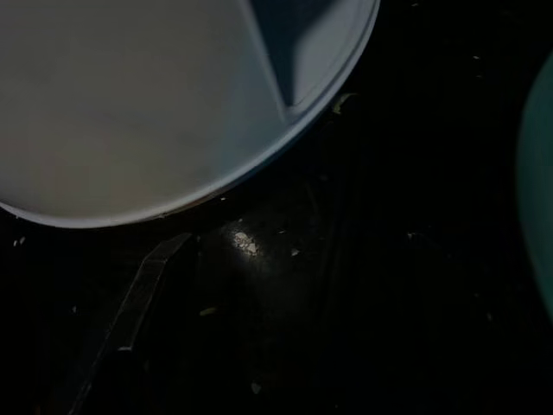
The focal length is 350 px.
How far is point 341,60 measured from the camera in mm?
133

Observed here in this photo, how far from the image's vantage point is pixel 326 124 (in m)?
0.131

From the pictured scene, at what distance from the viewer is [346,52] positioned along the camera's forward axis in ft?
0.439

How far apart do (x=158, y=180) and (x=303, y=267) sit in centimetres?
5.5

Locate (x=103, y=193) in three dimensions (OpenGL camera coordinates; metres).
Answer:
(-0.058, 0.004, -0.116)

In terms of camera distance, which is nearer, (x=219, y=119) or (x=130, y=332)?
(x=130, y=332)

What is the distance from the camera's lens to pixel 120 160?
0.376 feet

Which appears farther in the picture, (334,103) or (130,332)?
(334,103)

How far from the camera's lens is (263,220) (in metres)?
0.120

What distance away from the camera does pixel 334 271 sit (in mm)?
110

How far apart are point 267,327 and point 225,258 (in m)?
0.025

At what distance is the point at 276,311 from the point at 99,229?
68mm

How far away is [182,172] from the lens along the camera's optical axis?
4.55 inches

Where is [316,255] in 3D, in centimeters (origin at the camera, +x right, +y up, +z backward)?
(1.2, -1.6, -11.2)

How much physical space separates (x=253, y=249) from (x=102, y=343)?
0.188 ft

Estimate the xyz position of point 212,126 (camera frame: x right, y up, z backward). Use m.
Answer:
(-0.022, 0.026, -0.114)

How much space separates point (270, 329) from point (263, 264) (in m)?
0.020

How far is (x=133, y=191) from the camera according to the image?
4.54 inches

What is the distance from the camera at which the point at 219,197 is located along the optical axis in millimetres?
122
